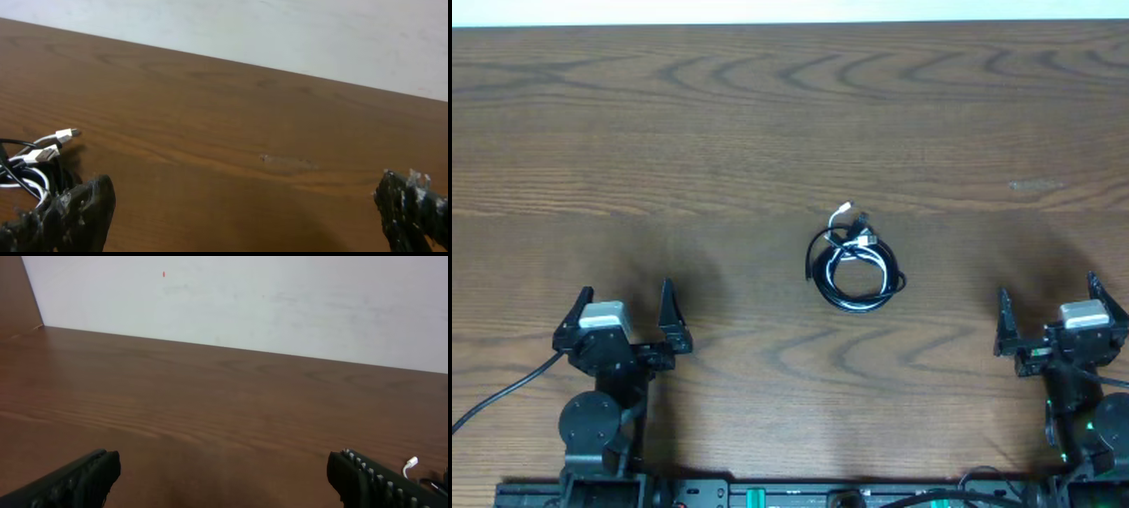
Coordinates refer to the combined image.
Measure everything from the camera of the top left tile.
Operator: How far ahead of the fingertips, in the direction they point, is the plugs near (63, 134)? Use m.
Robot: 0.205 metres
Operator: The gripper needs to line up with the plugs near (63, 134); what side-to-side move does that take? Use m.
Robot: 0.220 metres to the left
